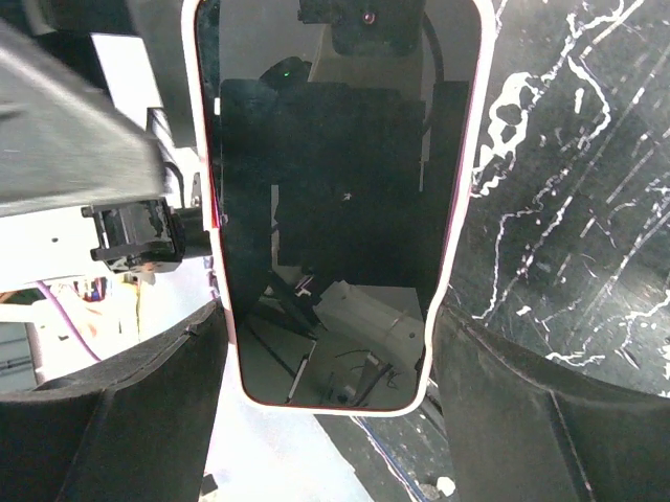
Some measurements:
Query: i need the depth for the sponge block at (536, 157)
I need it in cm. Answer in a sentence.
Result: I can't see the sponge block here.
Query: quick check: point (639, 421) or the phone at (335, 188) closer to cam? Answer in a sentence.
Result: Of point (639, 421) and the phone at (335, 188), the shallower in depth is point (639, 421).
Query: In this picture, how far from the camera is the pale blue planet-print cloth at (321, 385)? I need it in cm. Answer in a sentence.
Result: This image doesn't seem to have a pale blue planet-print cloth in it.
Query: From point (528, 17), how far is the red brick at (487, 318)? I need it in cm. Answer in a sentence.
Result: No red brick in view, so I can't say.
